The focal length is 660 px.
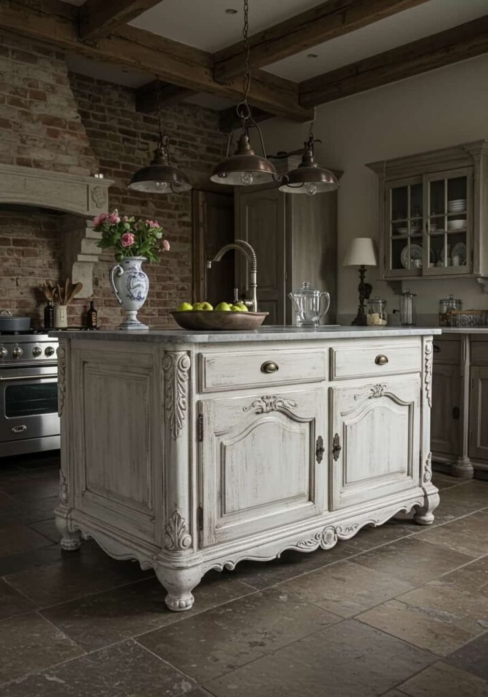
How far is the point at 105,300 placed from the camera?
5918mm

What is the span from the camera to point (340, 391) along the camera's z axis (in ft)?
9.14

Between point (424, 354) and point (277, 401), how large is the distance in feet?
3.31

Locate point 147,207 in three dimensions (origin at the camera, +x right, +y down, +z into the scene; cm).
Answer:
(-92, -134, 630)

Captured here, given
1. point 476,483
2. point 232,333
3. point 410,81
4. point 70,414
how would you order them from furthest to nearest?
point 410,81 > point 476,483 > point 70,414 > point 232,333

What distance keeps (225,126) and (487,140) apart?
307 cm

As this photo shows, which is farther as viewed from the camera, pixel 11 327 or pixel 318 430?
pixel 11 327

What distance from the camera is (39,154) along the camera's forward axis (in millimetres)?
4973

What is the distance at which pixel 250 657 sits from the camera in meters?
1.95

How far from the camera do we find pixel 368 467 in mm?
2938

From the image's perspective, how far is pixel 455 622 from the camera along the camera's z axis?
7.14 ft

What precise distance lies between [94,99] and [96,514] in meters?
4.44

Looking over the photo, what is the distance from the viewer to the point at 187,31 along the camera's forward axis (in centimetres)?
495

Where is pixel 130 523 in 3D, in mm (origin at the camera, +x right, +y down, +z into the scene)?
(-428, 657, 2492)

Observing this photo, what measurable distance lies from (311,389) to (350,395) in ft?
0.77

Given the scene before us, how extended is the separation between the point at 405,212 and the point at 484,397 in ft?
5.52

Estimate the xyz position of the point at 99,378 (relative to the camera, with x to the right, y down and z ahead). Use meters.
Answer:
(-0.58, 0.12, 2.65)

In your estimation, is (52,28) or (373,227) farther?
(373,227)

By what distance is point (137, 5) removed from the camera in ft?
13.5

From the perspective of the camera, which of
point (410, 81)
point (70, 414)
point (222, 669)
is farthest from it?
point (410, 81)

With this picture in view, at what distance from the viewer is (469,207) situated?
4680 millimetres

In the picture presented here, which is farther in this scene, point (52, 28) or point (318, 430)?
point (52, 28)

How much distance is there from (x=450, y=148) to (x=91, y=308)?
313 cm
